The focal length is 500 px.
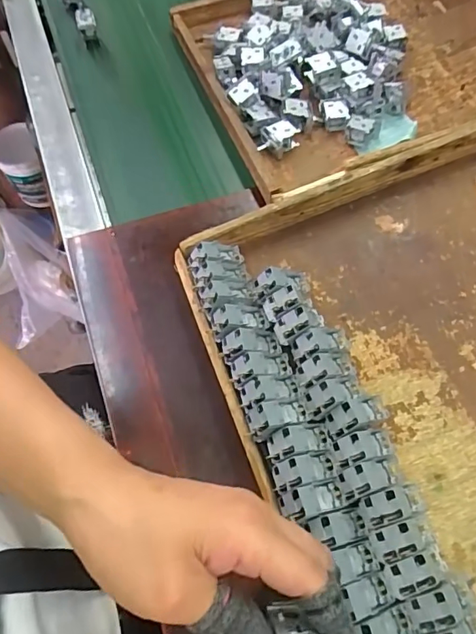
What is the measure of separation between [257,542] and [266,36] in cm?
62.8

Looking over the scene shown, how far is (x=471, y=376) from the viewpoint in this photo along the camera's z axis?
1.439 ft

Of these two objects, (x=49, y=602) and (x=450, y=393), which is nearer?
(x=49, y=602)

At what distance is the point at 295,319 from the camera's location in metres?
0.442

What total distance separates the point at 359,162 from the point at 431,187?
8.3 cm

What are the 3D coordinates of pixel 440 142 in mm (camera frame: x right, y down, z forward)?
(209, -180, 491)

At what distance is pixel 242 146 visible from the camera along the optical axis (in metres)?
0.612

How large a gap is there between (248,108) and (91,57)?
303mm

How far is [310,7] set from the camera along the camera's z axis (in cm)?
67.5

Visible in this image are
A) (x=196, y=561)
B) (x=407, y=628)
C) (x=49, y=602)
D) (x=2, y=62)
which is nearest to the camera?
(x=196, y=561)

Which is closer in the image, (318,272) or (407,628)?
(407,628)

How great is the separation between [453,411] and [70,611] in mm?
331

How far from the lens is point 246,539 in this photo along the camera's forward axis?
0.769 feet

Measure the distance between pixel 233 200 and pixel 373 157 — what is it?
168mm

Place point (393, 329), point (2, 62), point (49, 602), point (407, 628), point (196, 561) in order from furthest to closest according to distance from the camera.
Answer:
1. point (2, 62)
2. point (393, 329)
3. point (407, 628)
4. point (49, 602)
5. point (196, 561)

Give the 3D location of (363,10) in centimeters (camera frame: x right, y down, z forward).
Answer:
(16.5, -40.2, 62.9)

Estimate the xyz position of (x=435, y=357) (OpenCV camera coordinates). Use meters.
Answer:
(0.186, 0.038, 0.451)

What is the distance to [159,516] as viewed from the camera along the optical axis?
9.44 inches

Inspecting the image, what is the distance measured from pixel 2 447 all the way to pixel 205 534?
11.9 centimetres

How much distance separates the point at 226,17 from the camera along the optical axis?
0.713 meters

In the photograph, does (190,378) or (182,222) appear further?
(182,222)

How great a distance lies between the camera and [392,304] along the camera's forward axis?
18.81 inches

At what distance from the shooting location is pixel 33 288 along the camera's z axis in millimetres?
970
